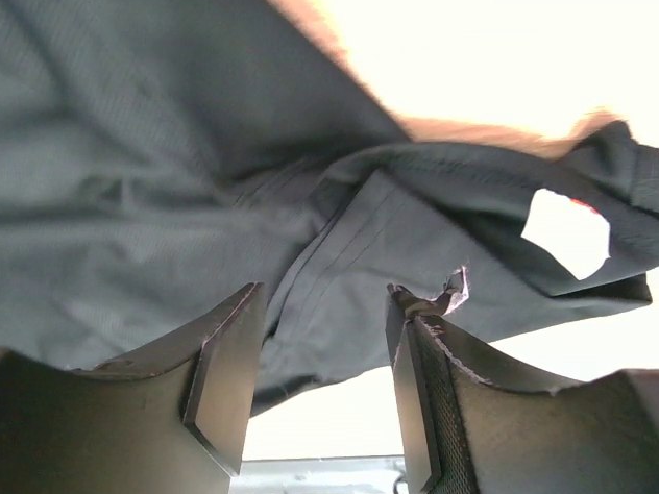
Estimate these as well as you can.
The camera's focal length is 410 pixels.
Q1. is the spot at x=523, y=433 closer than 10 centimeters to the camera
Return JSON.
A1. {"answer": true}

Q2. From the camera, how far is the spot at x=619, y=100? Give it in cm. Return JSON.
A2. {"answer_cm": 15.1}

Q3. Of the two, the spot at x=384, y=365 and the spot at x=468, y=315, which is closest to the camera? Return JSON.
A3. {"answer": "spot at x=468, y=315"}

